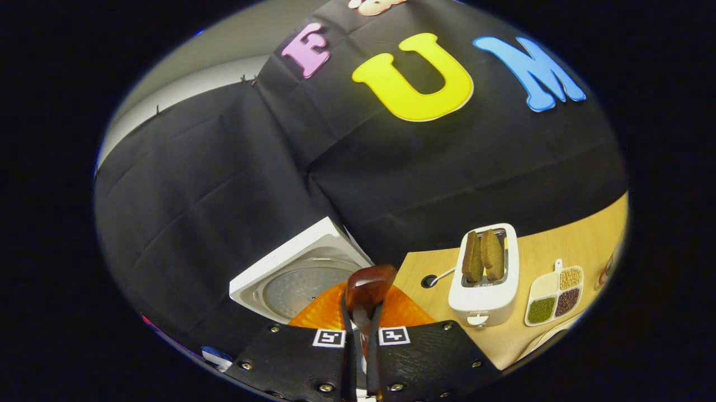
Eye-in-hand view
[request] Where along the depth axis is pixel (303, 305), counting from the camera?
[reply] 22.5 cm
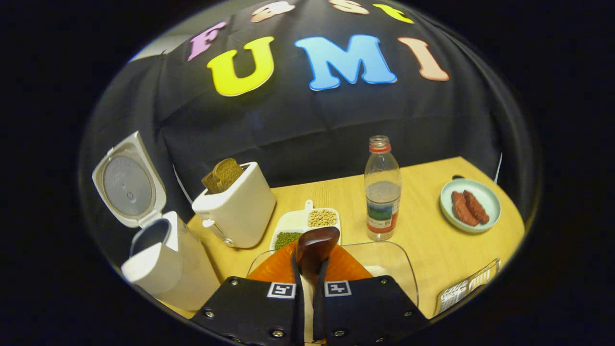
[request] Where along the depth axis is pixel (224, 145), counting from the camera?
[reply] 59.4 cm
